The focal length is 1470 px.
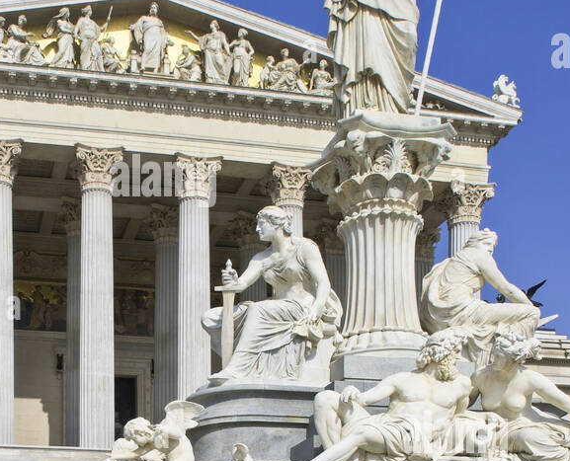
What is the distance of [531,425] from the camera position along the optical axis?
1280 cm

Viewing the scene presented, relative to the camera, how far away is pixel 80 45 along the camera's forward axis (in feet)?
147

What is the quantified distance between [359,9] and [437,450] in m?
5.33

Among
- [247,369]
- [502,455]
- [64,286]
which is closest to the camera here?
[502,455]

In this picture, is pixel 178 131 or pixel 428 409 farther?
pixel 178 131

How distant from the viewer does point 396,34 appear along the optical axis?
15.7 meters

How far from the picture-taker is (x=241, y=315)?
1569 cm

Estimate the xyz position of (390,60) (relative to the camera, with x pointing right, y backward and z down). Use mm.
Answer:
(1115, -15712, -1801)

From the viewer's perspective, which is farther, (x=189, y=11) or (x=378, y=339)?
(x=189, y=11)

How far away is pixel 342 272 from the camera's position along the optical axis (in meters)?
46.7

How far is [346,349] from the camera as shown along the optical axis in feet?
48.9

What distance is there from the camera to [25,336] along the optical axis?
169 feet

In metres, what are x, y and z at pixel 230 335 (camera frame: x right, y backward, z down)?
(-0.58, -15.59, 1.11)

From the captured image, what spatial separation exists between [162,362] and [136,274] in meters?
8.96

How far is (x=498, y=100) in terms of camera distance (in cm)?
4924

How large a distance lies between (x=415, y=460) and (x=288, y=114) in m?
34.4

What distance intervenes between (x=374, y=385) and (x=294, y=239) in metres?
2.12

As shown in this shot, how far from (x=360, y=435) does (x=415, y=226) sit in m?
3.82

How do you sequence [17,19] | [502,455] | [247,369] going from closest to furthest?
1. [502,455]
2. [247,369]
3. [17,19]

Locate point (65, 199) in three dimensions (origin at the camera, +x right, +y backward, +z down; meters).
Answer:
(-7.20, -47.94, -1.01)

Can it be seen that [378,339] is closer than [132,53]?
Yes

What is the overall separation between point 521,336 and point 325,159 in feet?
12.5

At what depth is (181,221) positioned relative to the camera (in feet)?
146
